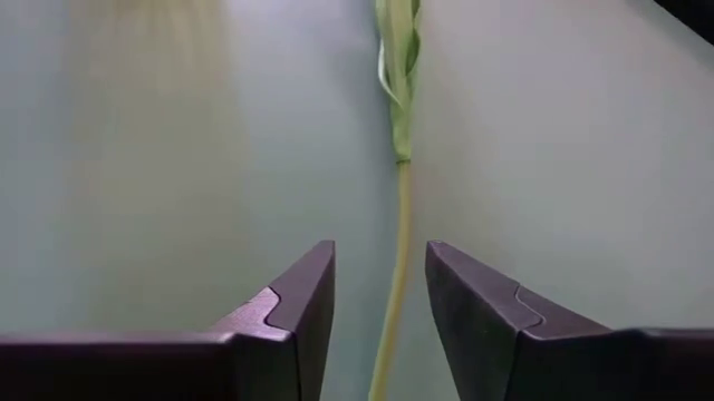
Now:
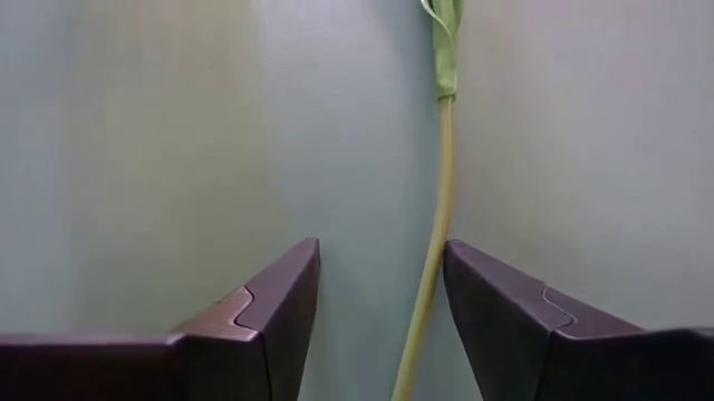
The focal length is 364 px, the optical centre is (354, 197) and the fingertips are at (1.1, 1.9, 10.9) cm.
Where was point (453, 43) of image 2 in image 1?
[405, 118]
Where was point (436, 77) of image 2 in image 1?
[394, 145]
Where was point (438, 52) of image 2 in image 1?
[395, 125]
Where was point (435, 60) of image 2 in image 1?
[392, 131]
